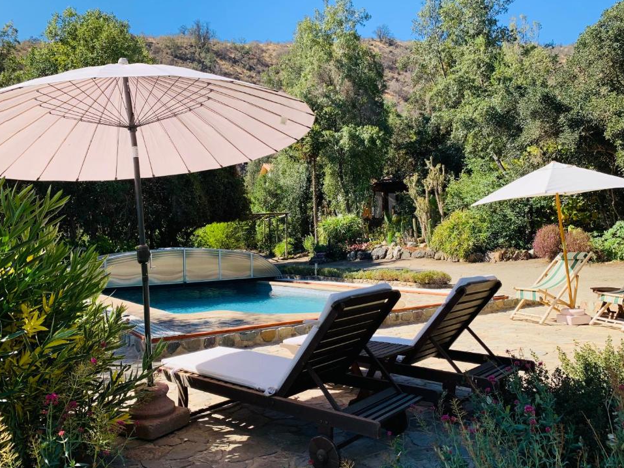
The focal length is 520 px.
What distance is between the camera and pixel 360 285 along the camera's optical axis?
12884 mm

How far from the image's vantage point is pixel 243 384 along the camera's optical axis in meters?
3.20

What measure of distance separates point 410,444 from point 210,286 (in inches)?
512

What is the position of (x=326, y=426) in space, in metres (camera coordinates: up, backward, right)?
(-1.03, -2.77, 0.08)

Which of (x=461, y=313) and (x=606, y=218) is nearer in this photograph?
(x=461, y=313)

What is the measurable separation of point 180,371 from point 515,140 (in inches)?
672

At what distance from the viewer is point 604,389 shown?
118 inches

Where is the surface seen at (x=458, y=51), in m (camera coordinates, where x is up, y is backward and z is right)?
(9.90, -28.30, 7.94)

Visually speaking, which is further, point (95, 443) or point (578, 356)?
point (578, 356)

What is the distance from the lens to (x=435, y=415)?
3.57 m

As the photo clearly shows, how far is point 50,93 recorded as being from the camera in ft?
10.9

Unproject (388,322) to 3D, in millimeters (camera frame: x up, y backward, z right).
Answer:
(-1305, -7656, 1126)

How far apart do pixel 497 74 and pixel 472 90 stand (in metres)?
1.91

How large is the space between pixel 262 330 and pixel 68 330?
4076mm

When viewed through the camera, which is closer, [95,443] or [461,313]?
[95,443]

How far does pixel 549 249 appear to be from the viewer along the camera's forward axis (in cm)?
1552

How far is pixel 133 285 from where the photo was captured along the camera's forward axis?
1453 centimetres

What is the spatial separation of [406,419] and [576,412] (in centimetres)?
97

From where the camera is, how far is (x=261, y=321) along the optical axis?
24.0 ft

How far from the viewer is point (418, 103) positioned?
111 ft

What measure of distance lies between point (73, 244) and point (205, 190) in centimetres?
510

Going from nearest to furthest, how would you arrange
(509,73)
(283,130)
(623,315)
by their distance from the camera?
(283,130), (623,315), (509,73)

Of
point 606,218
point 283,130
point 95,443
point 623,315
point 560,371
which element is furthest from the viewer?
point 606,218
